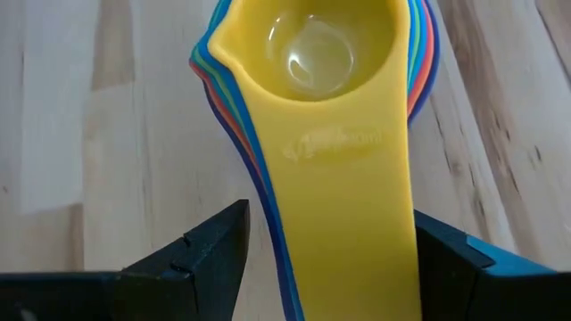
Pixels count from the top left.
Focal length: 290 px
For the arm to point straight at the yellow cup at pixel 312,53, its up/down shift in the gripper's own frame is 0.06 m up.
